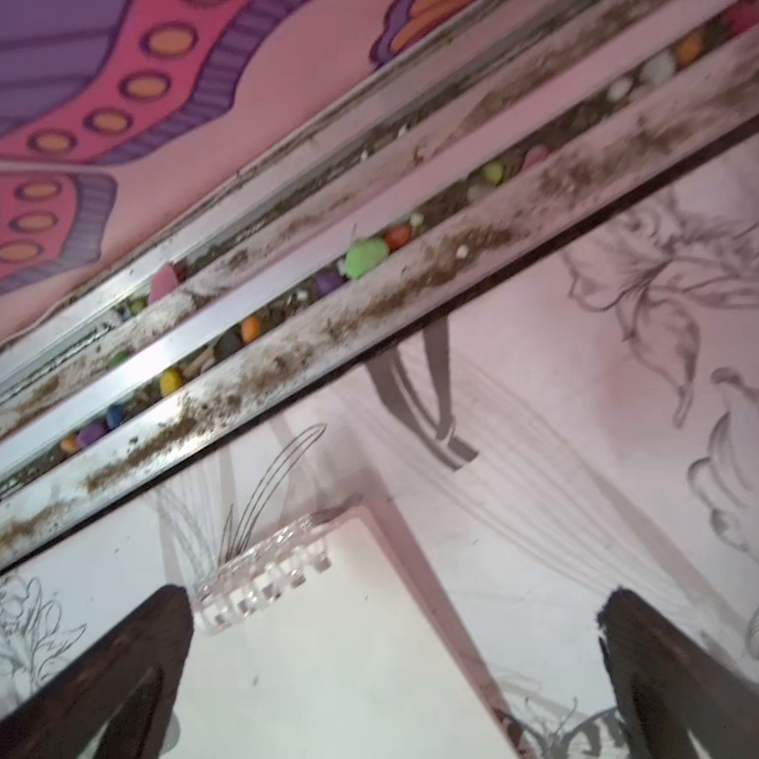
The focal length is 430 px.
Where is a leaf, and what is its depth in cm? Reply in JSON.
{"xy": [665, 343], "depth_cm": 11.9}
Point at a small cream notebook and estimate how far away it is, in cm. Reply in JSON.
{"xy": [324, 670], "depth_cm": 13.2}
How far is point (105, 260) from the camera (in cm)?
17.9
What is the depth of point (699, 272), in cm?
11.6
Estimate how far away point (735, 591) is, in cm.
12.6
